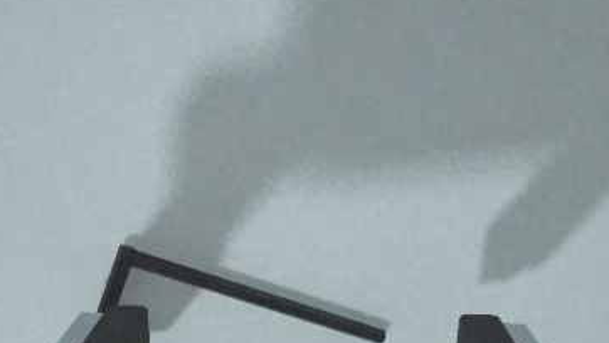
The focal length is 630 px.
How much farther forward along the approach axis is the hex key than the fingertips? 0.9 cm
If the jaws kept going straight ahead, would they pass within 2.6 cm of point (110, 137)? no
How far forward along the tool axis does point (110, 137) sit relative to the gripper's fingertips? 1.3 cm
